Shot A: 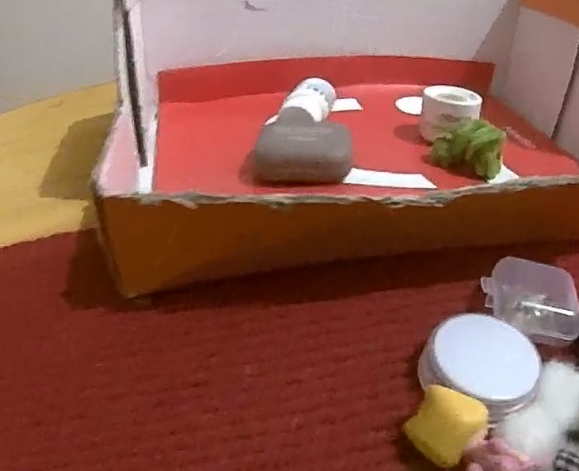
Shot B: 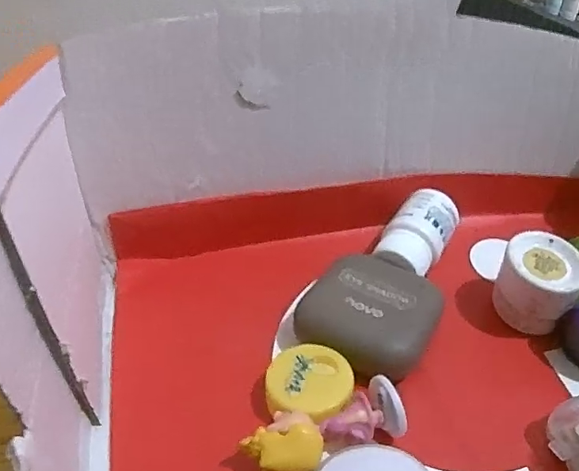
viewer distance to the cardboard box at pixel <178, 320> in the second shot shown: 19.2 cm
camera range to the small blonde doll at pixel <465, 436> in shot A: 11.4 cm
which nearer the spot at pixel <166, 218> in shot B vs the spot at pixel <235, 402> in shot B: the spot at pixel <235, 402> in shot B
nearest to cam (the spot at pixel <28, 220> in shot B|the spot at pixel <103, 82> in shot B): the spot at pixel <28, 220> in shot B
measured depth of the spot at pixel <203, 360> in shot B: 17.5 cm
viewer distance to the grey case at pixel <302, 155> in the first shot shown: 22.9 cm
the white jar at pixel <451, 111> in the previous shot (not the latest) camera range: 27.0 cm
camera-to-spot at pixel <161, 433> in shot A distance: 13.2 cm
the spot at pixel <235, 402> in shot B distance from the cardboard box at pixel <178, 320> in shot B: 4.8 cm
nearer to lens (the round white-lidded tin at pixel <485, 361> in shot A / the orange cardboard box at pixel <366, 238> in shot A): the round white-lidded tin
